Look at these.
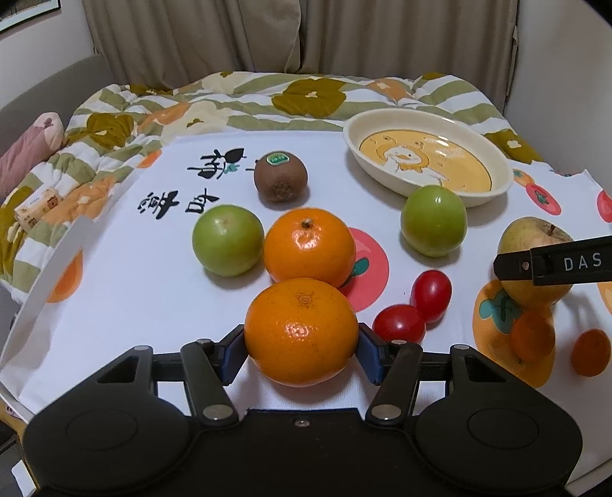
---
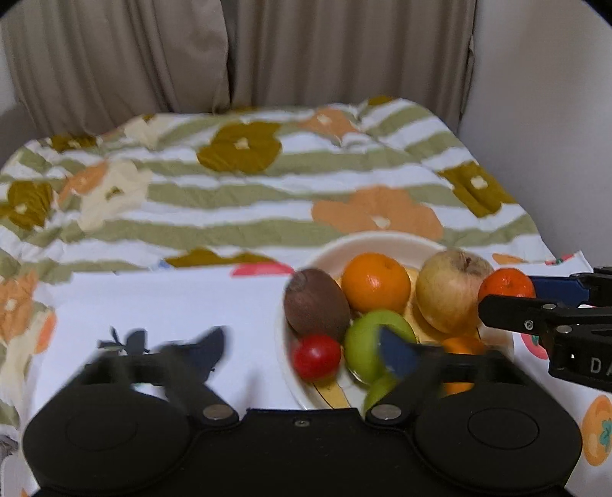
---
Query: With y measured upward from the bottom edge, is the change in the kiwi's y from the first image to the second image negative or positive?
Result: negative
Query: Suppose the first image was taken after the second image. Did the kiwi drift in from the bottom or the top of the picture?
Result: the bottom
